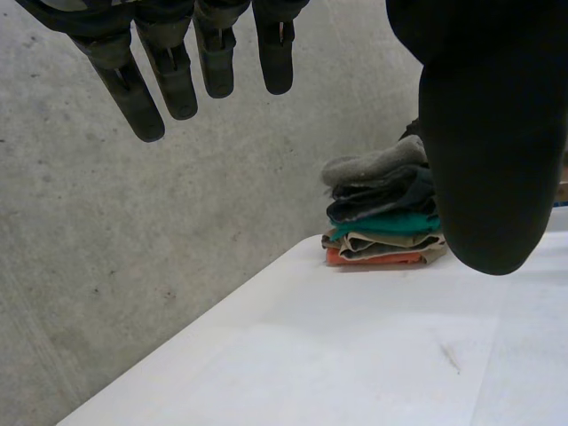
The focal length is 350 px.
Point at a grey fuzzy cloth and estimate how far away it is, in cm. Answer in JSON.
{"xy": [343, 170], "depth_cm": 59.1}
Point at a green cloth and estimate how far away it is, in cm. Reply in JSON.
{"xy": [406, 222], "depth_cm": 55.8}
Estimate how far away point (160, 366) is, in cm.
57.9
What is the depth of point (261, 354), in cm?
49.9
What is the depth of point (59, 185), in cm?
57.1
